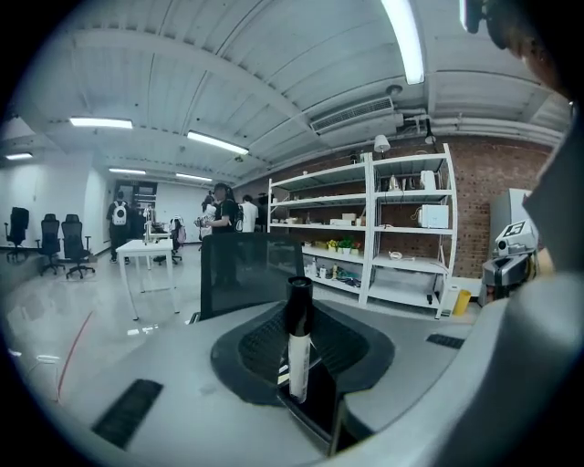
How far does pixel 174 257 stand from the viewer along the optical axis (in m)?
2.965

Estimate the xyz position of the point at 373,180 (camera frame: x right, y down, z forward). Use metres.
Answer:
(1.010, -0.638, 1.559)

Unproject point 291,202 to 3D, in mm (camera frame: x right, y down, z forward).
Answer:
(-49, -514, 2474)

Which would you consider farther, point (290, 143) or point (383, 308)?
point (290, 143)

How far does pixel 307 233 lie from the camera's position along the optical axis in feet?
9.884

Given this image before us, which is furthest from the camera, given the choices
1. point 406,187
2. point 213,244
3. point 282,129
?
point 282,129

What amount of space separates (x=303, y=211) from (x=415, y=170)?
227.7 centimetres

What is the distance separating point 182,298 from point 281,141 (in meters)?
3.510

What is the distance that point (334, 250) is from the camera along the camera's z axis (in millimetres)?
2182

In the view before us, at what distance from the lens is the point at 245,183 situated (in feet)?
15.898

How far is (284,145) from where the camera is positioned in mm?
2982

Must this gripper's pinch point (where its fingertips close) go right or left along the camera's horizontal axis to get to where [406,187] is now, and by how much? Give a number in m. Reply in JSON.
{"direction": "right", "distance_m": 1.375}

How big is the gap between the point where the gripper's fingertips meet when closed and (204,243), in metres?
0.588

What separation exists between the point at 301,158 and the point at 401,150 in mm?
2106

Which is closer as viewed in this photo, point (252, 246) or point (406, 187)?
point (252, 246)

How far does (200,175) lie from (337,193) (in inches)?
183.39

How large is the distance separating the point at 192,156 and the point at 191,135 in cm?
184.0

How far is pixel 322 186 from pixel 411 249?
201.3cm

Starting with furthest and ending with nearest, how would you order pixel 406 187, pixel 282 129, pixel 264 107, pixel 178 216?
pixel 178 216 → pixel 282 129 → pixel 264 107 → pixel 406 187

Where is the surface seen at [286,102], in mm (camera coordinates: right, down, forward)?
(-108, -1902, 1615)

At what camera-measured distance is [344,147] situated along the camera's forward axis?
229.3 cm

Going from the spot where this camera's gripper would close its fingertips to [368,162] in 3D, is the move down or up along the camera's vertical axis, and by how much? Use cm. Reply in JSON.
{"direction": "up", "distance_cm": 93.3}

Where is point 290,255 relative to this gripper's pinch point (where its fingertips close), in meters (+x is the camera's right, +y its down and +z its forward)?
(-0.026, 0.072, 0.556)

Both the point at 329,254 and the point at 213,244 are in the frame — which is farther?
the point at 329,254

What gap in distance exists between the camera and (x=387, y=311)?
4.633 ft

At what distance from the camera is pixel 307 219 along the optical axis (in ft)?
9.221

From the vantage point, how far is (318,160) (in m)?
2.856
